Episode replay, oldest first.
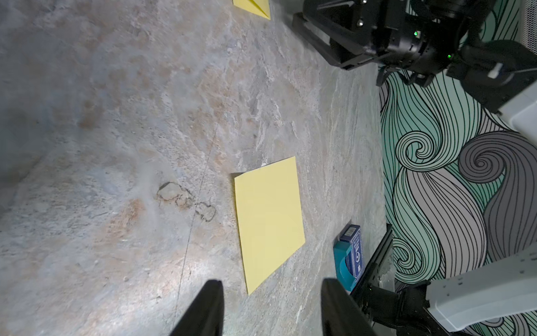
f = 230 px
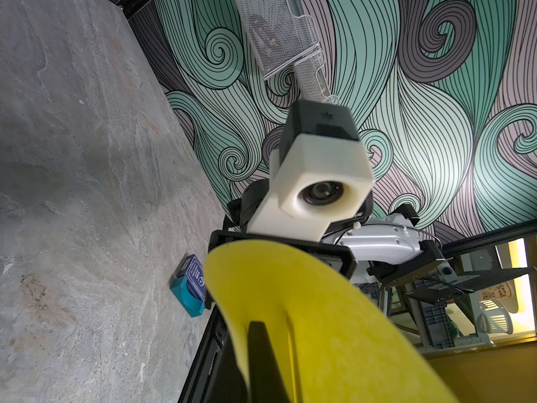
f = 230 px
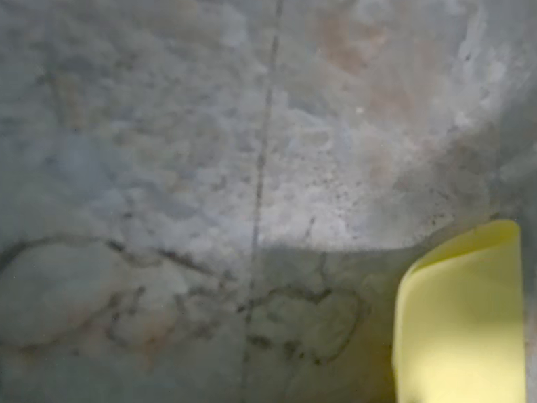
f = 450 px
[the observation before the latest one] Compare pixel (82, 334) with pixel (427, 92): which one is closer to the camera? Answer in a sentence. In the depth comparison of pixel (82, 334) and pixel (427, 92), the closer one is pixel (82, 334).
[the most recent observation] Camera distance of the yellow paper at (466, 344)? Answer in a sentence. The estimated depth of the yellow paper at (466, 344) from the camera is 3.8 inches.
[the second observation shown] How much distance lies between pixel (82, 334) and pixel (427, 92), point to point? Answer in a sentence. From pixel (82, 334) to pixel (427, 92) it is 34.5 inches.
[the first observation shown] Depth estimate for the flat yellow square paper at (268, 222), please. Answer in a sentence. The flat yellow square paper at (268, 222) is at a depth of 10.4 inches.
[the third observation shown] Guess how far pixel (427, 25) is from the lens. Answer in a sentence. The picture puts pixel (427, 25) at a depth of 3.0 inches.
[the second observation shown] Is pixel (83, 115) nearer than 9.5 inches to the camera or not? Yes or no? No.
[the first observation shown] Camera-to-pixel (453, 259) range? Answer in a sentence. Looking through the camera, pixel (453, 259) is about 26.3 inches away.
